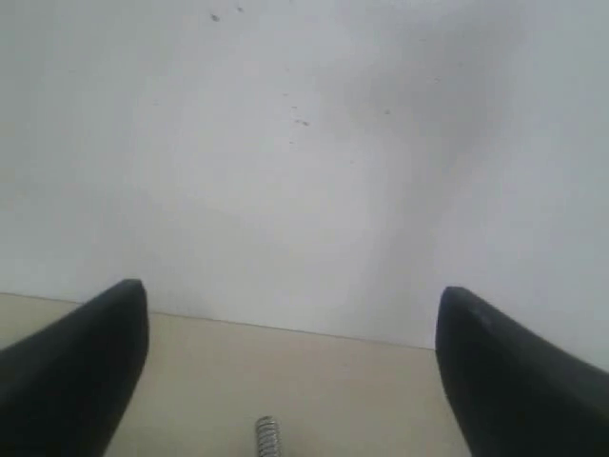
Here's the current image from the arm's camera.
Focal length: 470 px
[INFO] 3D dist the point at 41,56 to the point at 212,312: 37.8 cm
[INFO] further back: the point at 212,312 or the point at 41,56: the point at 212,312
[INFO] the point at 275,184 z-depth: 54.3 cm
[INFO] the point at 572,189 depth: 50.2 cm
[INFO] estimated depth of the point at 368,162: 51.6 cm
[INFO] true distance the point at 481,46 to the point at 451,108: 6.3 cm
